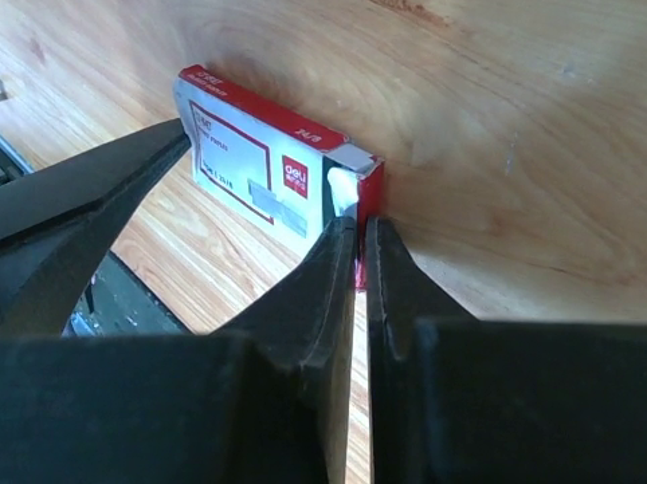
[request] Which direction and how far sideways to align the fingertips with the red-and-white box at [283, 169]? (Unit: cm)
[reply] Left by 1.4 centimeters
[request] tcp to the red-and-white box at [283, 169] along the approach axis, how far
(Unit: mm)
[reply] ~16 millimeters
